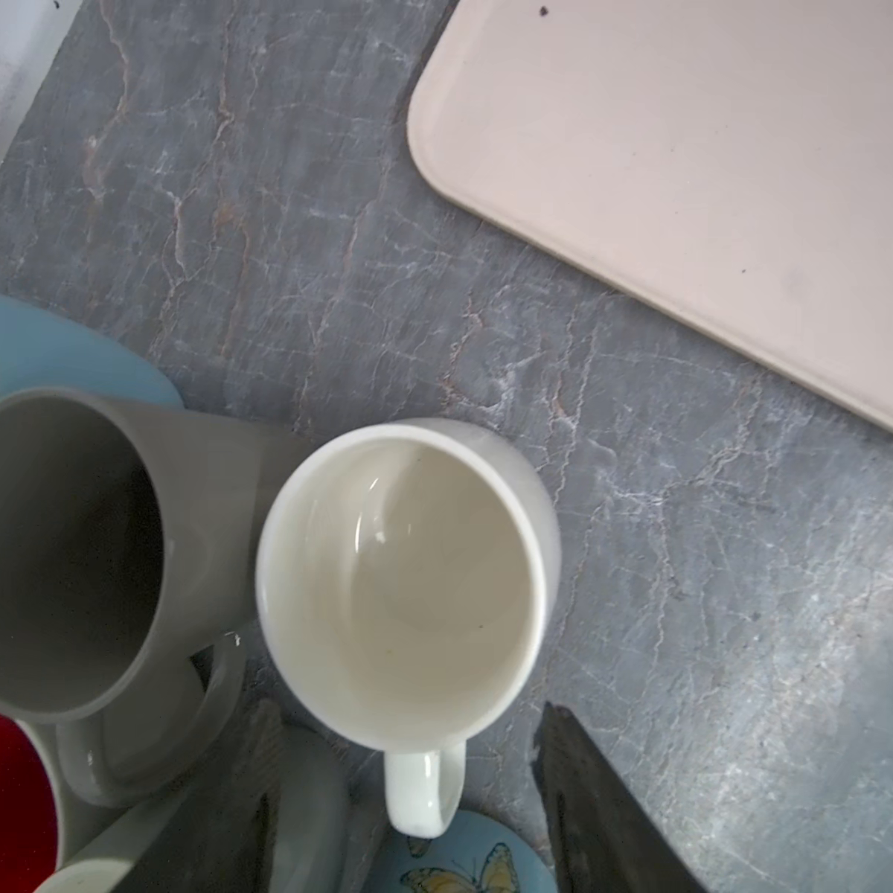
[request] Is more or less of the pale pink rectangular tray @ [832, 175] found on the photo's left half than on its right half?
[reply] less
[request] Where would you grab the pale pink rectangular tray @ [832, 175], its left or right side, to pull it out toward the nearest side edge of the image?
[reply] right
